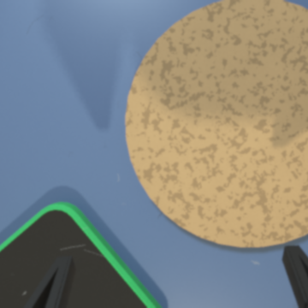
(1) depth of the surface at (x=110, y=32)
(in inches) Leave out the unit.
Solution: 5.9
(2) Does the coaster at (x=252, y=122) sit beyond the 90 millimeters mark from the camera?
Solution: Yes
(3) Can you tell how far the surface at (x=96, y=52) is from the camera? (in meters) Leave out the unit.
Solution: 0.150
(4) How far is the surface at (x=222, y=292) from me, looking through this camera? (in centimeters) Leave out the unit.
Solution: 14.7
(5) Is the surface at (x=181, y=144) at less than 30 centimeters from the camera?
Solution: Yes
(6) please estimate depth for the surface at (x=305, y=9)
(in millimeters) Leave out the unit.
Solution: 134
